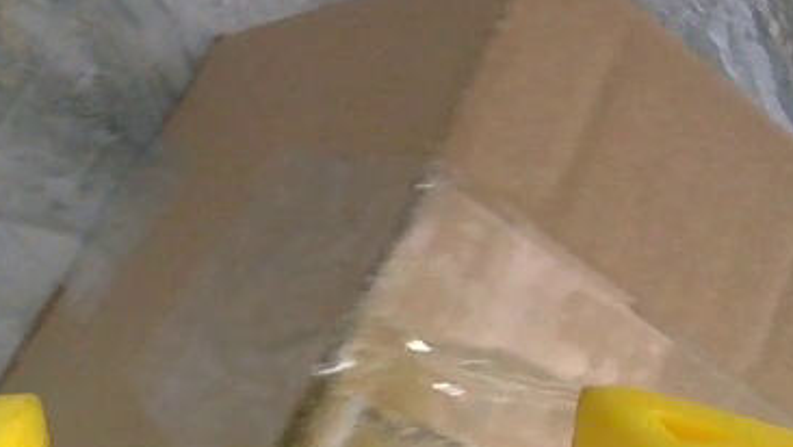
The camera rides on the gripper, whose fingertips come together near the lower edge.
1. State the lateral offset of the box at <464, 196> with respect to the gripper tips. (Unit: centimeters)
2.6 to the right
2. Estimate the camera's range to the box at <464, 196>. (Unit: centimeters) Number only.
13.9
